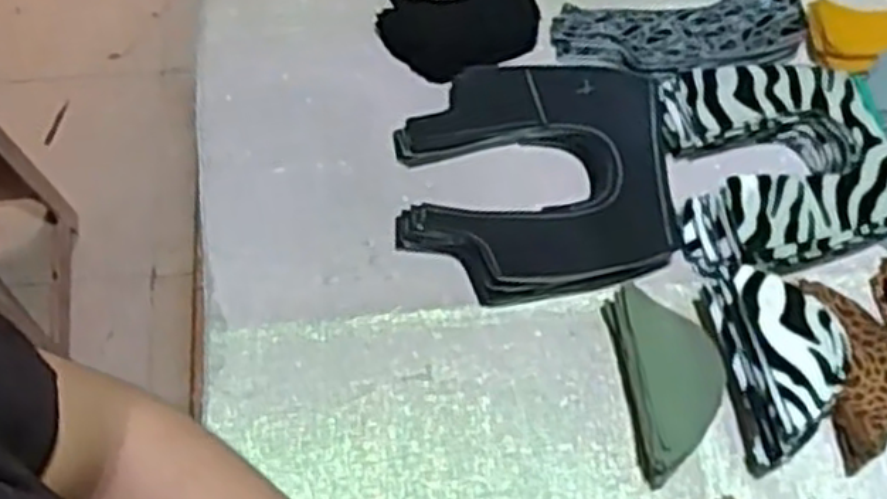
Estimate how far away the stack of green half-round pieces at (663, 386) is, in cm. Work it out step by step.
Edge pixels: (621, 285), (667, 482)
True size ≈ 12.9 cm
Size in the image = √((667 − 621)² + (482 − 285)²) = 202 px
Focal length ≈ 970 px
Depth = focal length × true size / size in the image = 970 × 12.9 / 202 = 61.9 cm
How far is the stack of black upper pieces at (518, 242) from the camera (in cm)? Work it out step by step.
Edge pixels: (395, 220), (677, 222)
True size ≈ 20.5 cm
Size in the image = √((677 − 395)² + (222 − 220)²) = 282 px
Depth = focal length × true size / size in the image = 970 × 20.5 / 282 = 70.5 cm
